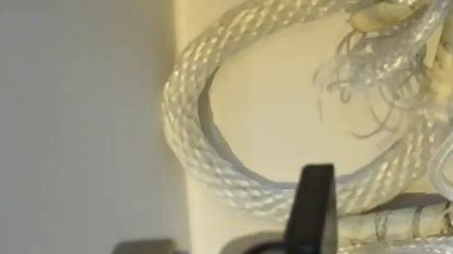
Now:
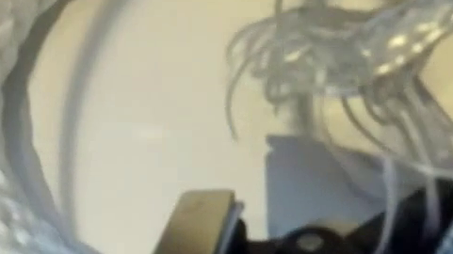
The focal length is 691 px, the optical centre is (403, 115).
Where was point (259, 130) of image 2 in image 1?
[332, 111]
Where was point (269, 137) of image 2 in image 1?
[338, 114]
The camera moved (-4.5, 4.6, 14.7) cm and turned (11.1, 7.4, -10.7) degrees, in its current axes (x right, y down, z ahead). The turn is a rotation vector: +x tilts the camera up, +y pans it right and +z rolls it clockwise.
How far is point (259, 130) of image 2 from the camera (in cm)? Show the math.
In image 1: (332, 111)
Lens distortion: small
Corrected for the turn = (332, 111) rotated by (-11.1, -7.4, 10.7) degrees = (228, 225)
Parallax in y = 225 − 130 = 95 px
Pixels from centre = 225 − 115 = 110 px
Depth = (focal length × move down − pixels from centre × move ahead) / parallax = (691 × 4.6 − 110 × 14.7) / 95 = (3178.6 − 1617) / 95 = 1561.6 / 95 = 16.4 cm
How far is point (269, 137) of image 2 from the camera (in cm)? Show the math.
In image 1: (338, 114)
Lens distortion: small
Corrected for the turn = (338, 114) rotated by (-11.1, -7.4, 10.7) degrees = (233, 229)
Parallax in y = 229 − 137 = 92 px
Pixels from centre = 229 − 115 = 114 px
Depth = (focal length × move down − pixels from centre × move ahead) / parallax = (691 × 4.6 − 114 × 14.7) / 92 = (3178.6 − 1675.8) / 92 = 1502.8 / 92 = 16.3 cm
